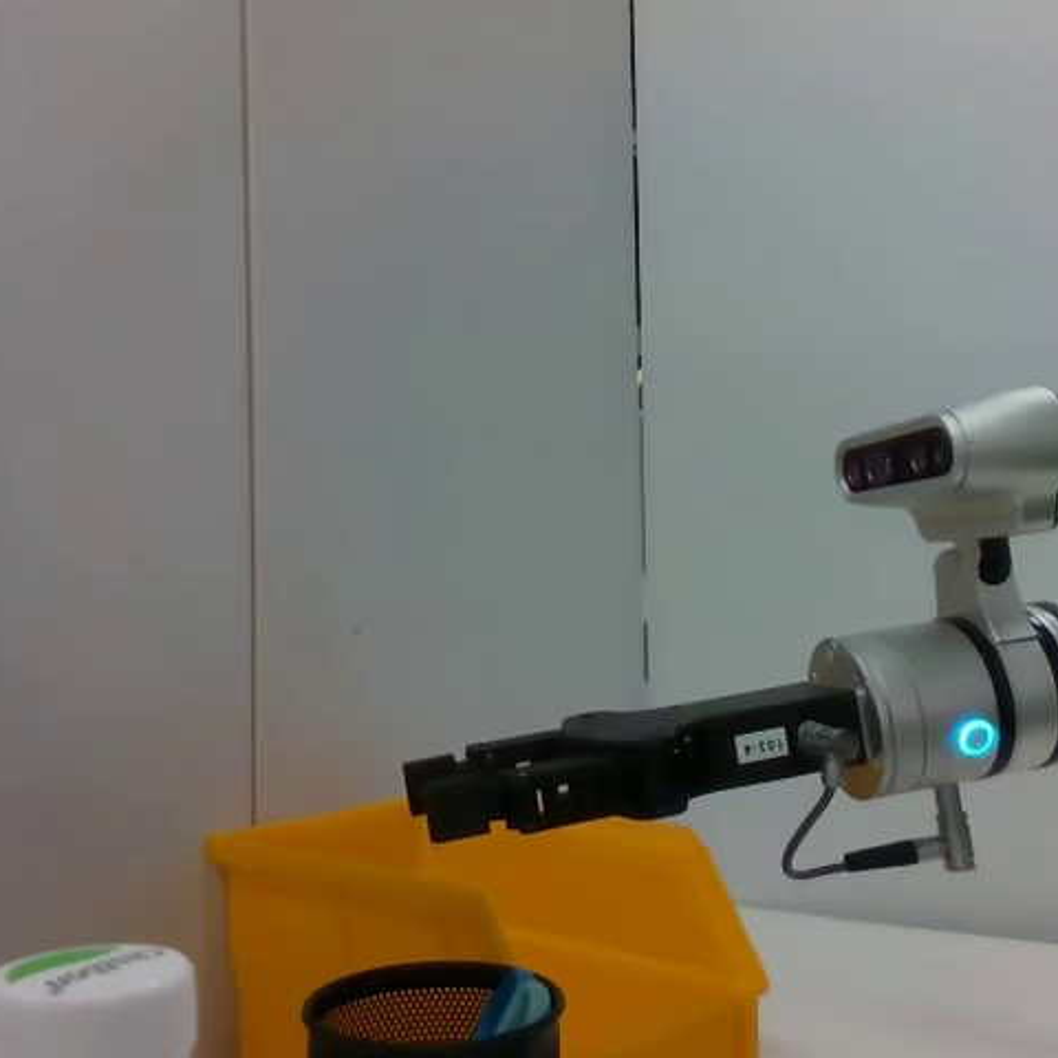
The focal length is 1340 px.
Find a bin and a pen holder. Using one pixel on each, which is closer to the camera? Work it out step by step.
Bin: pixel (684, 924), depth ≈ 59.7 cm
Pen holder: pixel (430, 1019), depth ≈ 46.3 cm
Comparison: 46.3 < 59.7
Closer to the camera: pen holder
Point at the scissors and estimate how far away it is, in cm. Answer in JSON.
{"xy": [512, 1006], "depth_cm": 44.5}
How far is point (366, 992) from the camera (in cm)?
45.8
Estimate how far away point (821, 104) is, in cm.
94.2
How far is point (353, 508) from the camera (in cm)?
72.0
